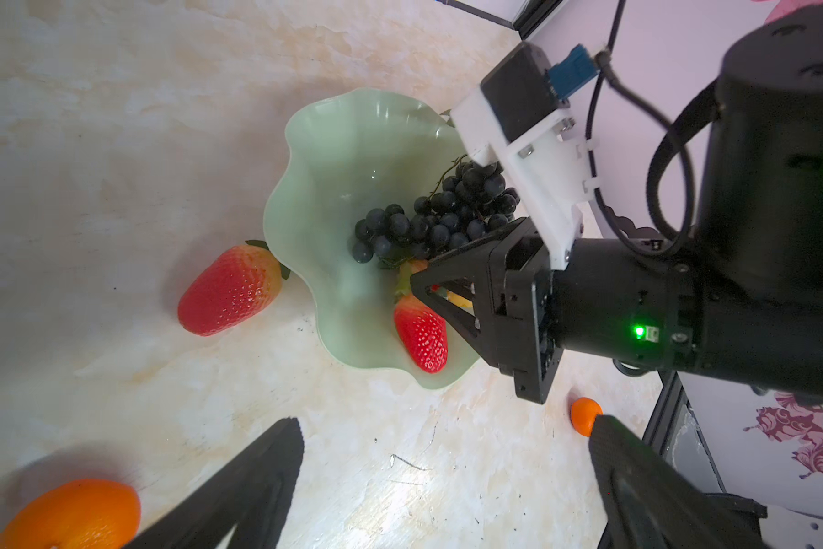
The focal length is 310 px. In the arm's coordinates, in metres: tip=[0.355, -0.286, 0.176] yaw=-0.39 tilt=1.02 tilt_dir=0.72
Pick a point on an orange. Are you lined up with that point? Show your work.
Orange: at (586, 410)
Going straight down, the gripper lands at: (303, 419)
Error right in the image ≈ 0.328 m
Error up in the image ≈ 0.000 m
Image right, in the arm's axes = (cos(yaw), sin(yaw)) = (cos(-0.39), sin(-0.39)) = (0.925, -0.380)
Image up, in the arm's axes = (-sin(yaw), cos(yaw)) = (0.380, 0.925)
Move = error right × image right + error up × image up = 0.328 × (0.925, -0.380) + 0.000 × (0.380, 0.925) = (0.303, -0.125) m
Goal = tip + move = (0.355, -0.286) + (0.303, -0.125) = (0.658, -0.411) m
Distance to move = √(0.303² + (-0.125)²) = 0.328 m
Lined up (within 0.02 m)? 0.328 ≥ 0.02, so no
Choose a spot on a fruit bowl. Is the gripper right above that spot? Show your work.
Fruit bowl: at (373, 145)
Going straight down, the gripper lands at: (303, 419)
Error right in the image ≈ 0.015 m
Error up in the image ≈ 0.204 m
Image right, in the arm's axes = (cos(yaw), sin(yaw)) = (cos(-0.39), sin(-0.39)) = (0.925, -0.380)
Image up, in the arm's axes = (-sin(yaw), cos(yaw)) = (0.380, 0.925)
Move = error right × image right + error up × image up = 0.015 × (0.925, -0.380) + 0.204 × (0.380, 0.925) = (0.091, 0.183) m
Goal = tip + move = (0.355, -0.286) + (0.091, 0.183) = (0.446, -0.103) m
Distance to move = √(0.091² + 0.183²) = 0.204 m
Lined up (within 0.02 m)? 0.204 ≥ 0.02, so no
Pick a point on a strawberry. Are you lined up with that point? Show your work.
Strawberry: at (236, 287)
Going straight down, the gripper lands at: (303, 419)
Error right in the image ≈ -0.058 m
Error up in the image ≈ 0.071 m
Image right, in the arm's axes = (cos(yaw), sin(yaw)) = (cos(-0.39), sin(-0.39)) = (0.925, -0.380)
Image up, in the arm's axes = (-sin(yaw), cos(yaw)) = (0.380, 0.925)
Move = error right × image right + error up × image up = -0.058 × (0.925, -0.380) + 0.071 × (0.380, 0.925) = (-0.027, 0.088) m
Goal = tip + move = (0.355, -0.286) + (-0.027, 0.088) = (0.328, -0.198) m
Distance to move = √((-0.027)² + 0.088²) = 0.092 m
Lined up (within 0.02 m)? 0.092 ≥ 0.02, so no
